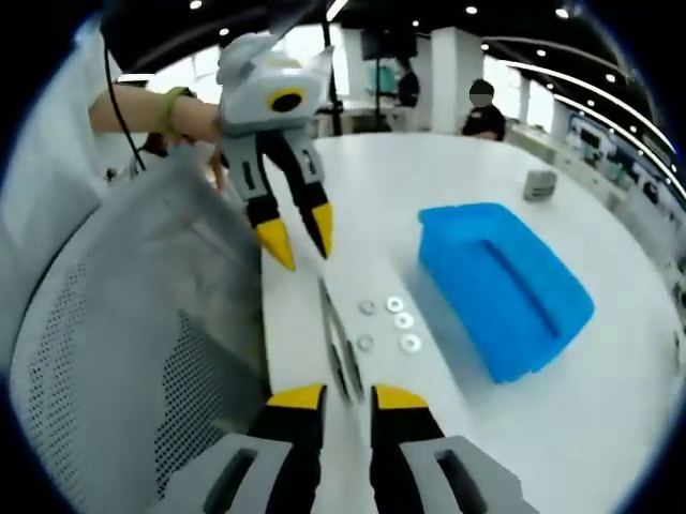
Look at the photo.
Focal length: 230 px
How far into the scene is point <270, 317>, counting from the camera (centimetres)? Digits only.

19.1

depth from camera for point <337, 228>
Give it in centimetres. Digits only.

27.6

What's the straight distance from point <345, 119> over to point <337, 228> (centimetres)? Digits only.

244.1

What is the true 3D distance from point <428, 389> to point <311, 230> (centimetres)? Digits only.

16.2

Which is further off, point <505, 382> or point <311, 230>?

point <311, 230>

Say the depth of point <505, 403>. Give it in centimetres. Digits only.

12.1

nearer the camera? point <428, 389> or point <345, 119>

point <428, 389>

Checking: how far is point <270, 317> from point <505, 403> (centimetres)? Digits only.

20.9

